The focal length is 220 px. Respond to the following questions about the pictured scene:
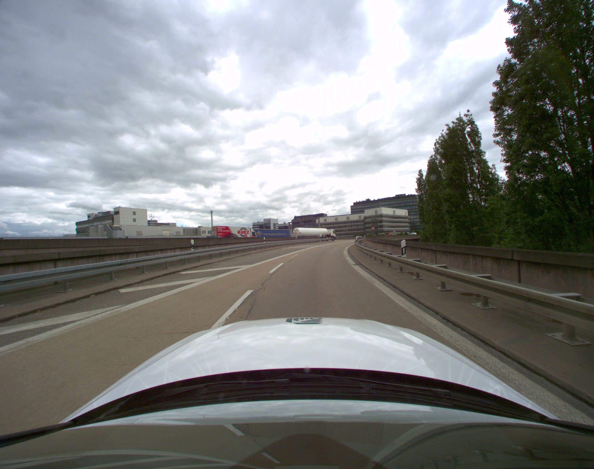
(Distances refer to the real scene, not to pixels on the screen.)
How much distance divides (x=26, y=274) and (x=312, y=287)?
6.54m

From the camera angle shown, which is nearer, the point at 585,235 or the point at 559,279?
the point at 559,279

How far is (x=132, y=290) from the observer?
6207 mm

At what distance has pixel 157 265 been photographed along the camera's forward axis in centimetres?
1061

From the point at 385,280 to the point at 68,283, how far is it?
9.88 metres

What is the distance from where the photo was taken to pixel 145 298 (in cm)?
537

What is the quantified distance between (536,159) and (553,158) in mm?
994

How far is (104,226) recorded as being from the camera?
7283 centimetres

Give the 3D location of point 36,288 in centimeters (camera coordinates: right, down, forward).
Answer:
(-718, 149, 602)

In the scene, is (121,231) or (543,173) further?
(121,231)

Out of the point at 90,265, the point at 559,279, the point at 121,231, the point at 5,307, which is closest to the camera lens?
the point at 559,279

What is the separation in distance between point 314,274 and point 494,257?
5.38 m

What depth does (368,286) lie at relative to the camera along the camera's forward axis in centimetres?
653

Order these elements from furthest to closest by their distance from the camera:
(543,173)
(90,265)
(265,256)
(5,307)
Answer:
(265,256), (543,173), (90,265), (5,307)

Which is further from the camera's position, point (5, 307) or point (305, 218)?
point (305, 218)

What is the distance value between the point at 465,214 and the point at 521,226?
1168 cm

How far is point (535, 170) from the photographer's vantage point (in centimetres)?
916

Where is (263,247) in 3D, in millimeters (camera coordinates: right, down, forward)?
(-4447, 1615, 26035)

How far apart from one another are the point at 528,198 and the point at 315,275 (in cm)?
1087

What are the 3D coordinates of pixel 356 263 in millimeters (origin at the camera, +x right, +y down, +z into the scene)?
(2902, 1598, 11702)

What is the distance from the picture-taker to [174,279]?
25.5 feet

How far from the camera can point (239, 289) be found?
634cm

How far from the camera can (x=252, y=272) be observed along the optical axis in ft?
29.9
